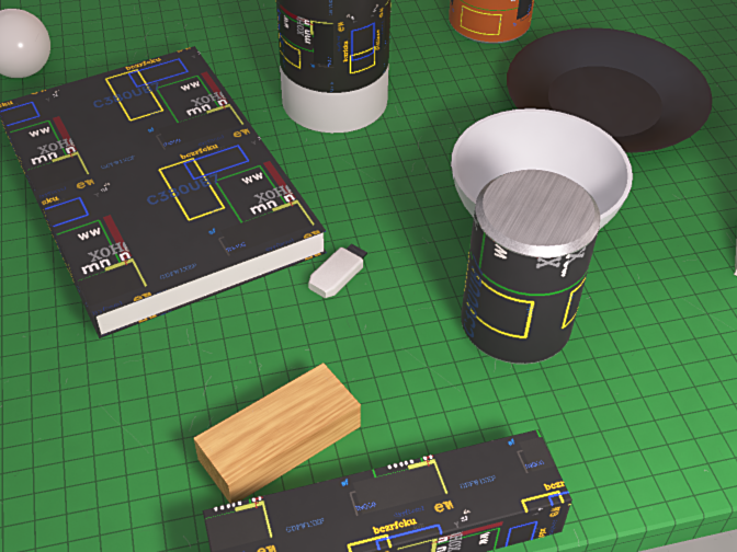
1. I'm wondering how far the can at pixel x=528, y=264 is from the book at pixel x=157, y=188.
Approx. 293 mm
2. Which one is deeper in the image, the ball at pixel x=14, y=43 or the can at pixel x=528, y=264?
The ball
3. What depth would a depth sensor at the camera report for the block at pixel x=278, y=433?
Approx. 587 mm
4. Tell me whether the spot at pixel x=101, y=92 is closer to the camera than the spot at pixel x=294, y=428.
No
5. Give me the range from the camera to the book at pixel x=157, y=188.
Approx. 727 mm
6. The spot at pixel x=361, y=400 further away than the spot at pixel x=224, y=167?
No
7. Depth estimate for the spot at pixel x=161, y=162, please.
Approx. 746 mm
